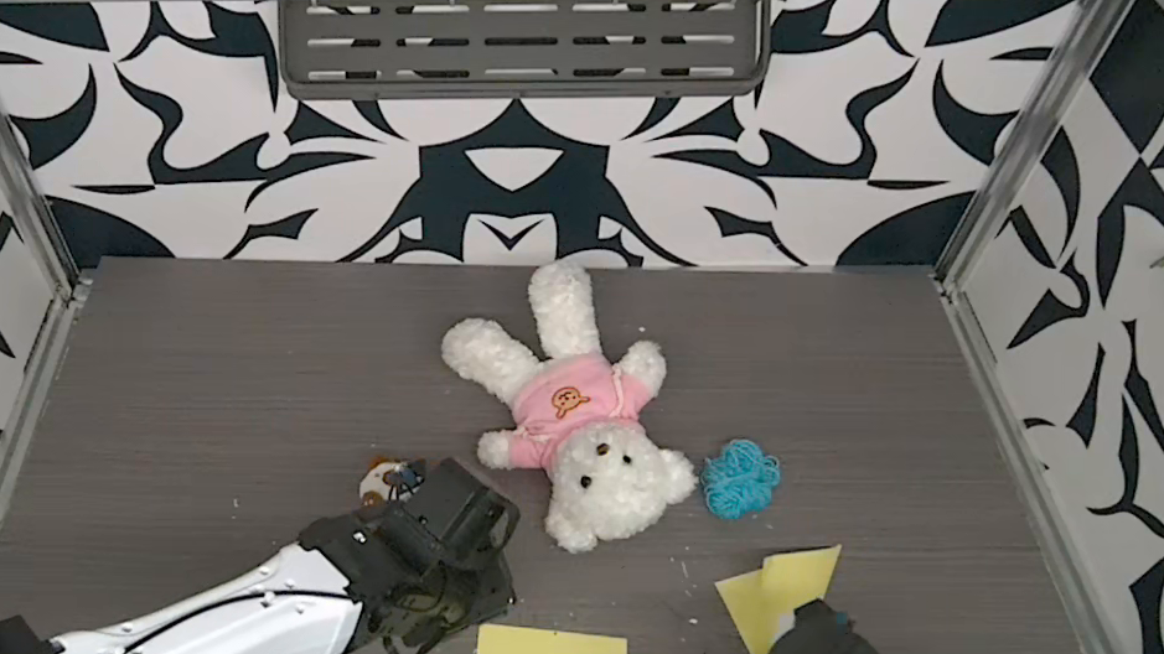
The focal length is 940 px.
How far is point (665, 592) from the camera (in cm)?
95.4
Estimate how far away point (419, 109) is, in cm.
108.8
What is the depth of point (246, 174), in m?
1.141
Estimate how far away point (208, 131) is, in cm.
110.0
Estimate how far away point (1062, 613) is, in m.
0.948
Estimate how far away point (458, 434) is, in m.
1.064
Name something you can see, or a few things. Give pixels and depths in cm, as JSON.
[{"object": "teal yarn bundle", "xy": [740, 483], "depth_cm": 100.0}, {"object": "grey perforated metal shelf", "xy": [445, 29], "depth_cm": 96.8}]
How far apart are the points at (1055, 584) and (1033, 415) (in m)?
0.237
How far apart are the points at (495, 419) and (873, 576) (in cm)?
42.5
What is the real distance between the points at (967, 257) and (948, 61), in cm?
29.1
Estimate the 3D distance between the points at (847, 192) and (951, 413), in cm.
29.9
